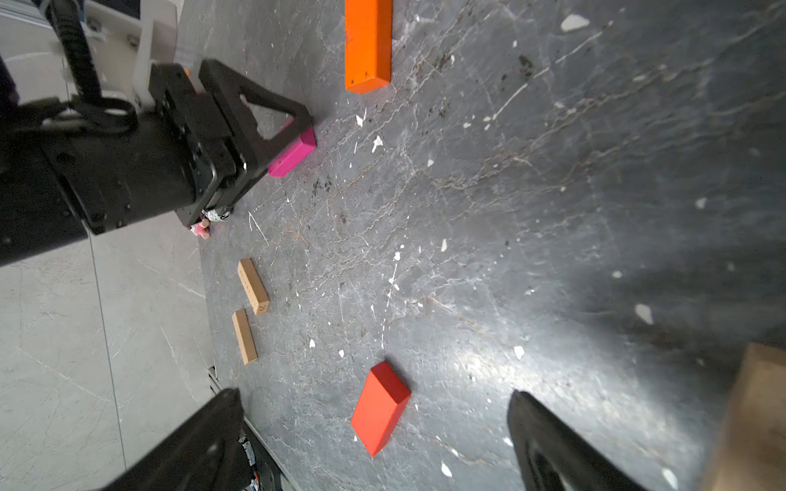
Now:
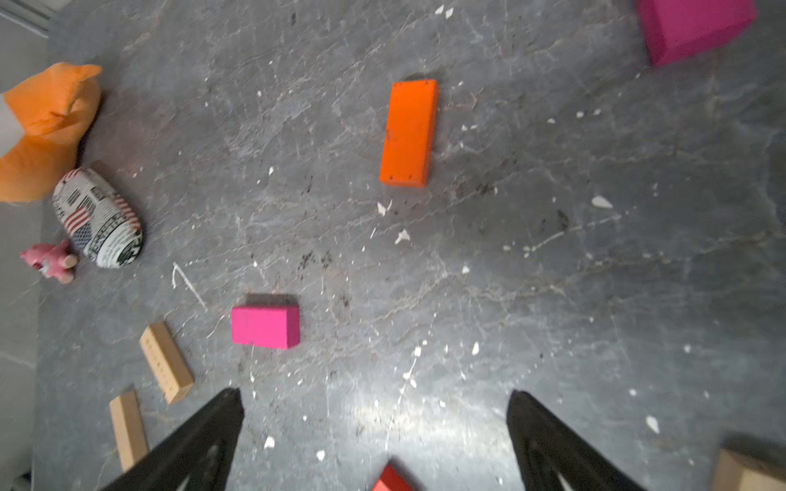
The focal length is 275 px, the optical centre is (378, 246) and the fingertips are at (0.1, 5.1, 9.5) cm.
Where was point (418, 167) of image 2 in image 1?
[372, 61]
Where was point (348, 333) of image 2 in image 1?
[348, 247]
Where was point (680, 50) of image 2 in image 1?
out of view
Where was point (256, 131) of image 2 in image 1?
[275, 82]
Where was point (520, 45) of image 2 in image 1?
out of view
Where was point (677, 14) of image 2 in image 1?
out of view
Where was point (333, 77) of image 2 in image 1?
[314, 1]
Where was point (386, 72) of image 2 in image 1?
out of view
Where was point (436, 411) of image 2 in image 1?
[415, 311]
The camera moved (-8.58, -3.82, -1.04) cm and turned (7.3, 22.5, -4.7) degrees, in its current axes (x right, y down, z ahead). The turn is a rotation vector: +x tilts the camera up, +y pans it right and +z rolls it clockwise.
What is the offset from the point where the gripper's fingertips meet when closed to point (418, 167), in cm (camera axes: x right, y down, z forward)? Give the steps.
Same point in image 1: (372, 61)
Lens distortion: small
With the camera's turn undone = (372, 61) rotated by (-7.3, -22.5, 4.7) degrees = (277, 92)
Shift in x = 277 − 418 = -141 px
Pixels from centre = 277 − 378 = -101 px
Depth = (focal length × move right − pixels from centre × move ahead) / shift = (275 × (-8.58) − (-101) × (-1.04)) / (-141) = (-2359.5 − 105.04) / (-141) = -2464.54 / (-141) = 17.5 cm
Right of the camera ≈ 2.5 cm
Down from the camera ≈ -4.6 cm
Offset = (right, down, depth) − fingertips = (2.5, -4.6, 17.5) − (0.1, 5.1, 9.5) = (2.4, -9.7, 8.0) cm
Would closing now pinch that exact spot? no
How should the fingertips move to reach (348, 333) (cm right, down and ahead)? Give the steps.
Same point in image 1: (348, 247)
Lens distortion: small
With the camera's turn undone = (348, 247) rotated by (-7.3, -22.5, 4.7) degrees = (225, 277)
Shift in x = 225 − 348 = -123 px
Pixels from centre = 225 − 378 = -153 px
Depth = (focal length × move right − pixels from centre × move ahead) / shift = (275 × (-8.58) − (-153) × (-1.04)) / (-123) = (-2359.5 − 159.12) / (-123) = -2518.62 / (-123) = 20.5 cm
Right of the camera ≈ -2.2 cm
Down from the camera ≈ 6.1 cm
Offset = (right, down, depth) − fingertips = (-2.2, 6.1, 20.5) − (0.1, 5.1, 9.5) = (-2.3, 1.0, 11.0) cm
Would closing now pinch that exact spot? no
